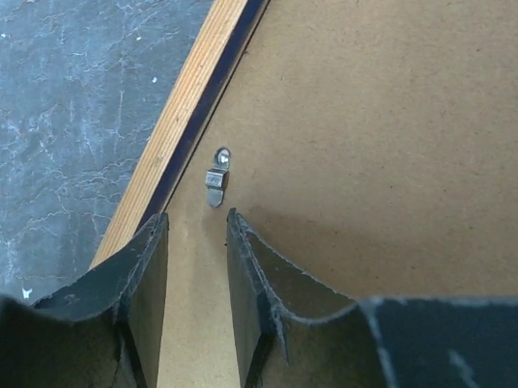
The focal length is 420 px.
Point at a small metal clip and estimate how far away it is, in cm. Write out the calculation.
Location: (216, 179)
Opposite edges: (213, 207), (220, 147)
Span in the image = √((220 − 213)² + (207 − 147)²) = 60 px
True span ≈ 2.3 cm
Depth = focal length × true span / span in the image = 420 × 2.3 / 60 = 16.1 cm
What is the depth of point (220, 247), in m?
0.159
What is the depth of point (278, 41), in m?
0.151
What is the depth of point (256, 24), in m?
0.157
